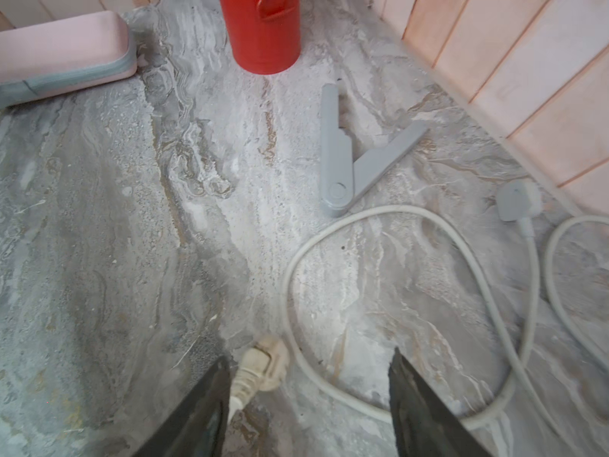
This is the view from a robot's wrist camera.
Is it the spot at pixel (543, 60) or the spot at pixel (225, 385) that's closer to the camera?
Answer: The spot at pixel (225, 385)
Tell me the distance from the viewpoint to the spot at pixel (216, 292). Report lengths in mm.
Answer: 239 mm
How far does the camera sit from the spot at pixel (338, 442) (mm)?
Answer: 199 mm
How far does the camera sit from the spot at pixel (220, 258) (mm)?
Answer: 250 mm
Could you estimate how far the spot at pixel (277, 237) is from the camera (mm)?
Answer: 255 mm
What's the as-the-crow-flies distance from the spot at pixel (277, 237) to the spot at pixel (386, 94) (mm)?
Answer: 214 mm
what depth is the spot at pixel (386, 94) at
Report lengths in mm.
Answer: 310 mm
